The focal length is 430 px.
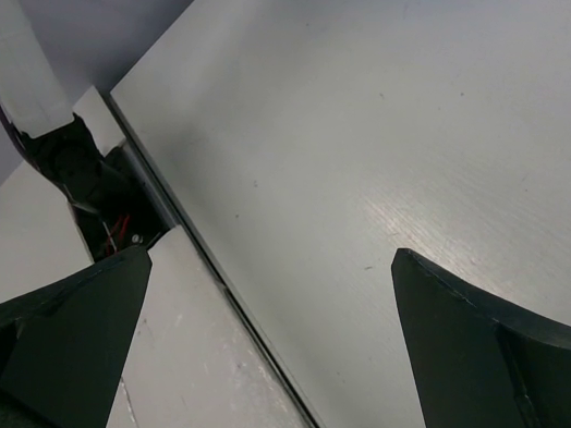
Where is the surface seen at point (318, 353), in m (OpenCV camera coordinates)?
(0.027, 0.115, 0.357)

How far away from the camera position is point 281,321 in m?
0.385

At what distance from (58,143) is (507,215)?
429 mm

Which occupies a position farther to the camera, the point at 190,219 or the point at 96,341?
the point at 190,219

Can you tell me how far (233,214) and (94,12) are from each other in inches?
17.75

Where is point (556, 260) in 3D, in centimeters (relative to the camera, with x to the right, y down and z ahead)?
(18.8, 3.3, 29.5)

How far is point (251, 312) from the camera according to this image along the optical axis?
40.6cm

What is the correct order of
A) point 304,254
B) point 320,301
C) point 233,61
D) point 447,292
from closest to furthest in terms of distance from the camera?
point 447,292 < point 320,301 < point 304,254 < point 233,61

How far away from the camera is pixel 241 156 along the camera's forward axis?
49.2 cm

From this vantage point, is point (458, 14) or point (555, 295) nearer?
point (555, 295)

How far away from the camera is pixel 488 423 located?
0.079 meters

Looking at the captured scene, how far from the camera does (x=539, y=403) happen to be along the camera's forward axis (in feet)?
0.206

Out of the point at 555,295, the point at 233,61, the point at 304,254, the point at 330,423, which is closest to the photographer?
the point at 555,295

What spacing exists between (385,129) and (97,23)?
0.530m

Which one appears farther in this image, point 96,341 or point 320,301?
point 320,301

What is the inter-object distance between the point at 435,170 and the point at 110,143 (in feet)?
1.569

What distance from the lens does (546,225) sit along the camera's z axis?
0.306 meters

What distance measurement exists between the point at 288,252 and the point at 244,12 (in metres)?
0.385

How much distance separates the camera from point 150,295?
1.552 feet

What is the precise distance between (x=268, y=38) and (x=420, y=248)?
35.5 centimetres

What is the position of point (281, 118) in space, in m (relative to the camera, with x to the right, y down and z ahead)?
(-0.004, -0.109, 0.484)

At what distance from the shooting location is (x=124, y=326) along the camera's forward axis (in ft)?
0.424

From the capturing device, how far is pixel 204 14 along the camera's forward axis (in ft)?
2.158
